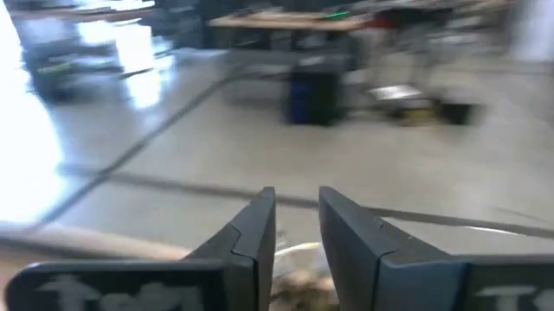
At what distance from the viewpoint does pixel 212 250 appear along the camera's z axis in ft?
0.200

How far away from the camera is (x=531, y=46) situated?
4.072 meters

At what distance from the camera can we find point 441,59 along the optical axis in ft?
13.689

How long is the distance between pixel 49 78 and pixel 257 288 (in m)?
3.579

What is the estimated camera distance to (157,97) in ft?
10.023

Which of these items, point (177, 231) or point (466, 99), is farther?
point (466, 99)

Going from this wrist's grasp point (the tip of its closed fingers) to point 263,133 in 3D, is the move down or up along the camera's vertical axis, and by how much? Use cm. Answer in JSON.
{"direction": "up", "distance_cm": 18.4}

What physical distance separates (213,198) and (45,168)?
1.223 m

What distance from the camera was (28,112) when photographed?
2657 millimetres

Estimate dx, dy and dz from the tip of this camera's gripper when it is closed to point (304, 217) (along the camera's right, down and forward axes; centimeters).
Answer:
(15.0, 33.8, 145.0)

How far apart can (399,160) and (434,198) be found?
1.399 ft

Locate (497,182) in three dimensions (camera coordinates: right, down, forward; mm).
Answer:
(1476, 198, 1849)

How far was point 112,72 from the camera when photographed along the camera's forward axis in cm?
300.0

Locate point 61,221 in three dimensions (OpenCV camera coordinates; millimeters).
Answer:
(-1142, 368, 1490)

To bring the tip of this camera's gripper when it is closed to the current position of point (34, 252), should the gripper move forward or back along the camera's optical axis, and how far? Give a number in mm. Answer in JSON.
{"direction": "forward", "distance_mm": 194}

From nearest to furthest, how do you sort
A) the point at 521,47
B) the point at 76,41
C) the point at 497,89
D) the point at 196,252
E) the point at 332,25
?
the point at 196,252, the point at 332,25, the point at 76,41, the point at 497,89, the point at 521,47

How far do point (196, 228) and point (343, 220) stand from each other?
1.511 m

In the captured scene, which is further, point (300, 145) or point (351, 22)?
point (351, 22)

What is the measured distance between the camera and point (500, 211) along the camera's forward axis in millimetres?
1616

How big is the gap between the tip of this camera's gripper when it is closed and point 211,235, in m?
1.429

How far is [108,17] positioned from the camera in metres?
2.759

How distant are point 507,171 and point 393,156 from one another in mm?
774

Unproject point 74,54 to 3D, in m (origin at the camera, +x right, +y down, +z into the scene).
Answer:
(-2.013, -0.987, 2.797)

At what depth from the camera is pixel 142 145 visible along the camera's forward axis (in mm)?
2188

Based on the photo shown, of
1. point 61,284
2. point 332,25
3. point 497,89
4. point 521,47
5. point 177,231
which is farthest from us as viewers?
point 521,47

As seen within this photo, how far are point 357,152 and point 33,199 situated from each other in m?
2.134

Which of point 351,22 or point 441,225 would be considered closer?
point 441,225
